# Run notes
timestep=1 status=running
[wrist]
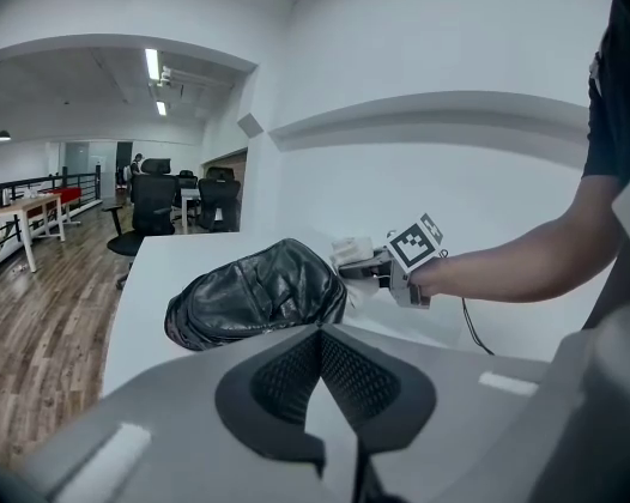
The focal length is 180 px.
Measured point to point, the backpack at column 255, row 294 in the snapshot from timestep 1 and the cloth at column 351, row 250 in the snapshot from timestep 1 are 213 millimetres apart.
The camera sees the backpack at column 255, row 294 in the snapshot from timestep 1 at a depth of 364 millimetres.
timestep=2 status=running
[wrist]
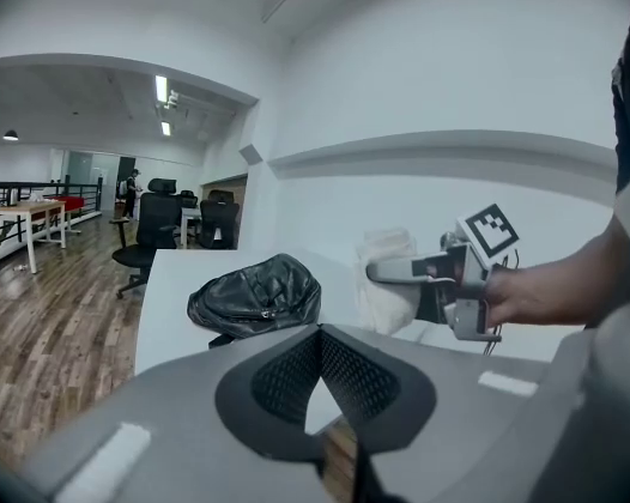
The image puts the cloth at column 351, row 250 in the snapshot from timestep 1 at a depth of 345 millimetres.
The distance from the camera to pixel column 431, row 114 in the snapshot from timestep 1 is 595 millimetres.
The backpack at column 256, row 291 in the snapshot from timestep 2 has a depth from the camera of 492 millimetres.
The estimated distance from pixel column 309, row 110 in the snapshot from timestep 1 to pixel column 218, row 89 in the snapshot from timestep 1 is 3750 millimetres.
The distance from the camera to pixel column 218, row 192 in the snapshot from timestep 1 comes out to 1987 millimetres.
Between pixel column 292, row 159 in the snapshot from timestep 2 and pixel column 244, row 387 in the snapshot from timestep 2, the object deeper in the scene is pixel column 292, row 159 in the snapshot from timestep 2.
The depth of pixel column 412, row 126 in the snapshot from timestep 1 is 675 millimetres.
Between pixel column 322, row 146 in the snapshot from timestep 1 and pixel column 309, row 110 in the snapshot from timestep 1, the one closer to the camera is pixel column 309, row 110 in the snapshot from timestep 1.
